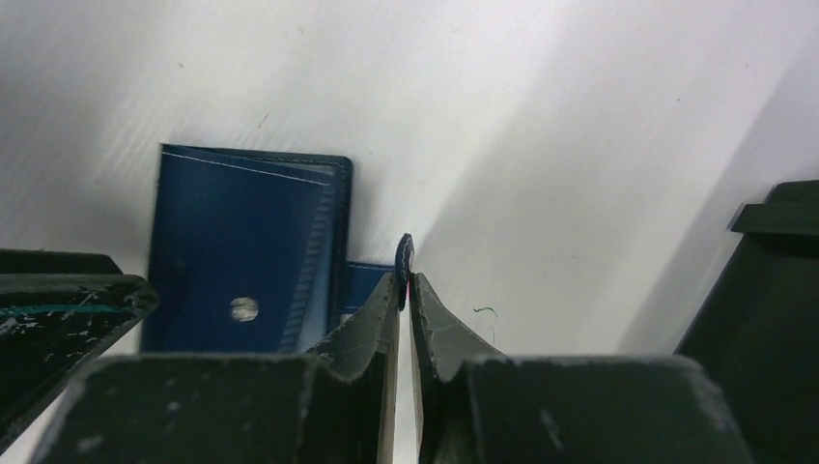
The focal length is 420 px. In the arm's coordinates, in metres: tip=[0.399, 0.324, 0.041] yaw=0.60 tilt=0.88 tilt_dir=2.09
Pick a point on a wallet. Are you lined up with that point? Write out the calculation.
Wallet: pixel (257, 282)
Going straight down, the gripper lands at: (397, 272)
Error right in the image ~ -0.056 m
Error up in the image ~ -0.003 m
Image right, in the arm's axes = (cos(yaw), sin(yaw)) = (cos(0.60), sin(0.60)) = (0.825, 0.565)
Image up, in the arm's axes = (-sin(yaw), cos(yaw)) = (-0.565, 0.825)
Move = error right * image right + error up * image up = -0.056 * (0.825, 0.565) + (-0.003) * (-0.565, 0.825) = (-0.045, -0.034) m
Goal = tip + move = (0.399, 0.324) + (-0.045, -0.034) = (0.354, 0.290) m
Distance to move = sqrt((-0.045)**2 + (-0.034)**2) = 0.056 m
Lined up (within 0.02 m)? 0.056 >= 0.02, so no
